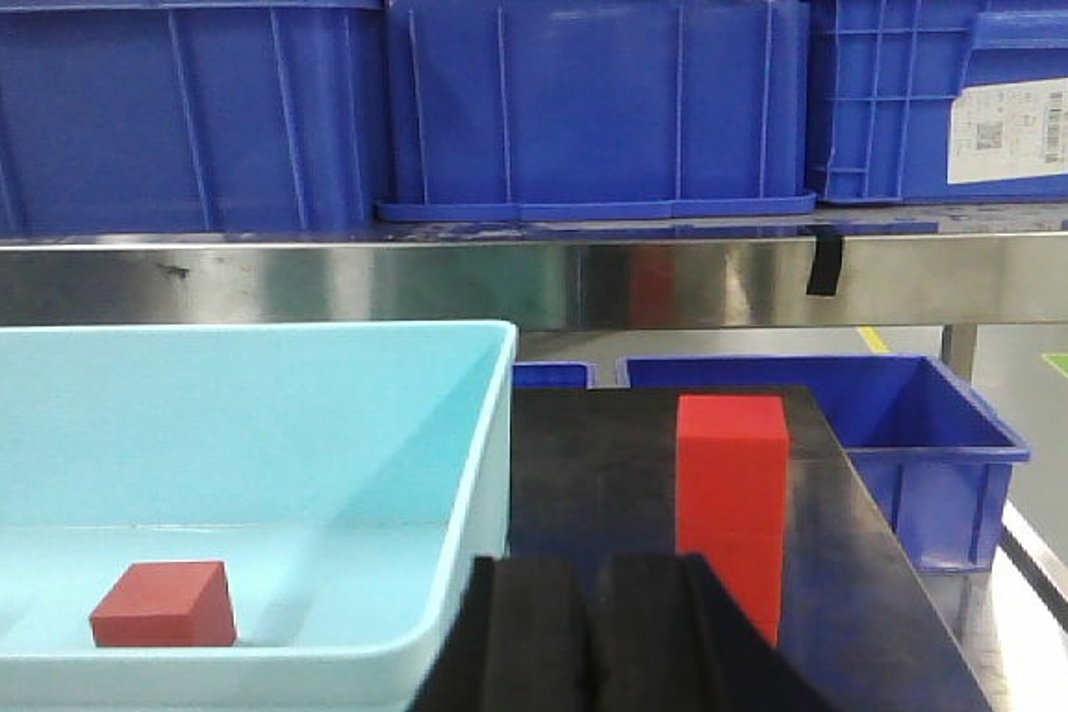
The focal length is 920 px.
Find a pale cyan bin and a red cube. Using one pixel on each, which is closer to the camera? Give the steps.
Pale cyan bin: at (466, 494), depth ≈ 26.9 cm
Red cube: at (164, 605), depth ≈ 31.0 cm
Comparison: 26.9 < 31.0
Closer to the camera: pale cyan bin
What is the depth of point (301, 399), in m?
0.422
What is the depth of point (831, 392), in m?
1.298
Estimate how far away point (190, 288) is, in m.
0.584
